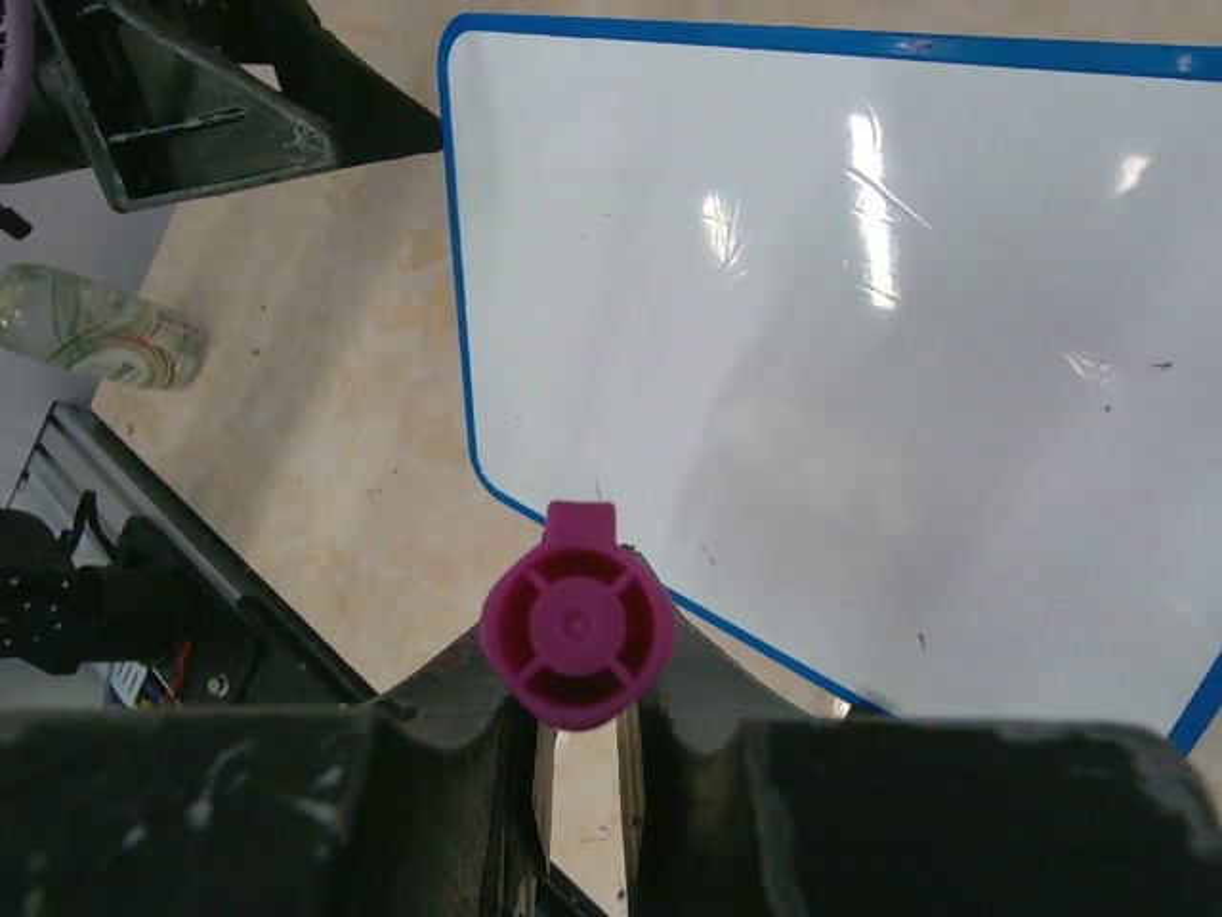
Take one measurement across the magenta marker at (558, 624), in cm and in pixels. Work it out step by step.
True span: about 1.8 cm
Edges: (492, 666), (650, 569)
Span in pixels = sqrt((650 - 492)^2 + (666 - 569)^2) = 185 px
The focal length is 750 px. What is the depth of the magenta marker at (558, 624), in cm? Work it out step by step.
Distance = focal length * true span / span in pixels = 750 * 1.8 / 185 = 7.3 cm
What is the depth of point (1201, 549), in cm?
17.8
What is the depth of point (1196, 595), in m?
0.183
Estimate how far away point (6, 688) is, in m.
0.642
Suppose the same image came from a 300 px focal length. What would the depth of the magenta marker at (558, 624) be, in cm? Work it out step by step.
Distance = focal length * true span / span in pixels = 300 * 1.8 / 185 = 2.9 cm
